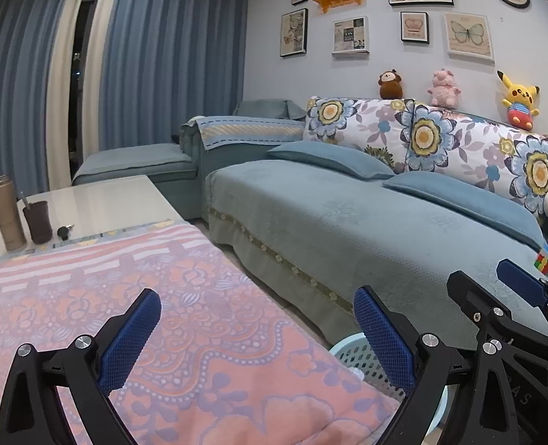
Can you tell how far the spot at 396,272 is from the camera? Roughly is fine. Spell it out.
nineteen inches
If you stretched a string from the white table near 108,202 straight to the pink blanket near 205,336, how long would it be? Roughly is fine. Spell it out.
twenty-six inches
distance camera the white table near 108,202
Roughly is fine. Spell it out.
twenty-seven inches
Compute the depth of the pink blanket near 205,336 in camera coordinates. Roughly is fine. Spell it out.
ten inches
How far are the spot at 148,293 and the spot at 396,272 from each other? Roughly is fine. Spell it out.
twenty inches
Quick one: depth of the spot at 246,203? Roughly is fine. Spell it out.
thirty-seven inches
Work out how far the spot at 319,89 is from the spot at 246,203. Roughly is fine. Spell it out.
forty-nine inches
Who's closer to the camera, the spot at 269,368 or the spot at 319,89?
the spot at 269,368
